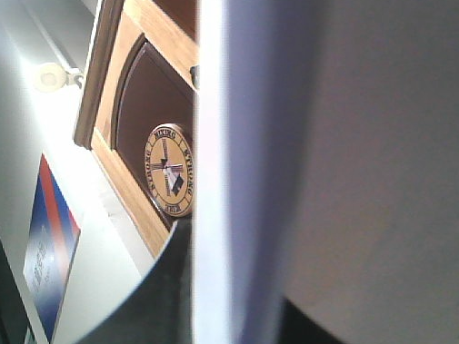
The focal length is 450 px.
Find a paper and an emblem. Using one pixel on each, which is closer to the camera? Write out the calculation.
Paper: at (381, 117), depth ≈ 33.5 cm
Emblem: at (171, 170), depth ≈ 74.5 cm
Depths: 33.5 < 74.5
Answer: paper
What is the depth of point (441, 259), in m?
0.352
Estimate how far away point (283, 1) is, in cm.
8.5
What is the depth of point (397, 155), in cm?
34.4
